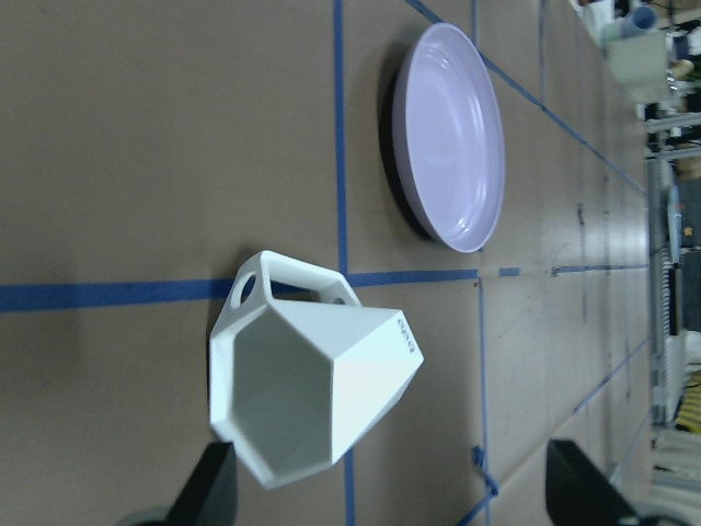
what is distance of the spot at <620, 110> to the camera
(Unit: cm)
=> 132.9 centimetres
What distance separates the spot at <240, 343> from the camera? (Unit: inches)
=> 9.7 inches
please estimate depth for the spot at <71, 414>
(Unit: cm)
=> 20.1 centimetres
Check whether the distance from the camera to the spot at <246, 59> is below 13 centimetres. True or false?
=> False
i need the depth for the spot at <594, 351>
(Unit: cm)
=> 98.2 centimetres
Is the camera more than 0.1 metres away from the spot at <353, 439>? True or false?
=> True
